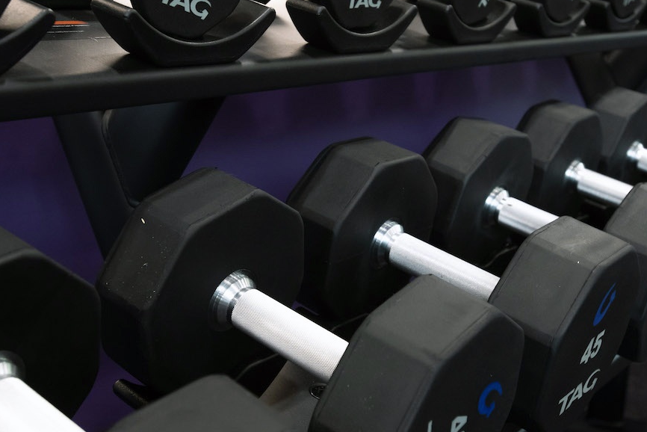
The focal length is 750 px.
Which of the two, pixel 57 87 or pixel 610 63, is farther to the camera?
pixel 610 63

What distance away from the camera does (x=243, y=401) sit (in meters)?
0.41

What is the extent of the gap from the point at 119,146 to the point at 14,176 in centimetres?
10

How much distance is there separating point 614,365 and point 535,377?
21 centimetres

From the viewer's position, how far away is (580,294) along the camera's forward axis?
2.01 ft

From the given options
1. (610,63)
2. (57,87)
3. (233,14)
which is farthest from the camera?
(610,63)

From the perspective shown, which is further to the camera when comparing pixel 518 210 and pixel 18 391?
pixel 518 210

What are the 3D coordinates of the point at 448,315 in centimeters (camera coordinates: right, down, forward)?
(8, 7, 51)

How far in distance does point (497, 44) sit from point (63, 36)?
53 centimetres

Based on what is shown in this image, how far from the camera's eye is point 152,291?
58cm

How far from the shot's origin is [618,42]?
3.76ft

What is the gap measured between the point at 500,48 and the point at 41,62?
569 mm

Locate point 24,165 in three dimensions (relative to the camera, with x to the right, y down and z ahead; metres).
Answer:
(-0.29, -0.05, 0.72)

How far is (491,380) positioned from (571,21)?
67cm

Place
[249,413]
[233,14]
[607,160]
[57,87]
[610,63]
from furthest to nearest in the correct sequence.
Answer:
[610,63] > [607,160] > [233,14] > [57,87] > [249,413]

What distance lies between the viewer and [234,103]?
0.90 m

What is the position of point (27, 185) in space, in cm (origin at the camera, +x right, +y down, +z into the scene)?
(-29, -3, 73)

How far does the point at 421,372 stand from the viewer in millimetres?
471

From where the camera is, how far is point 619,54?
1.42 meters

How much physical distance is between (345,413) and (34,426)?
19cm

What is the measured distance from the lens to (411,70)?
797 mm

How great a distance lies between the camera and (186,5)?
554 mm

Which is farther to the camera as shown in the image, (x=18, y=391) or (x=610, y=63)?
(x=610, y=63)
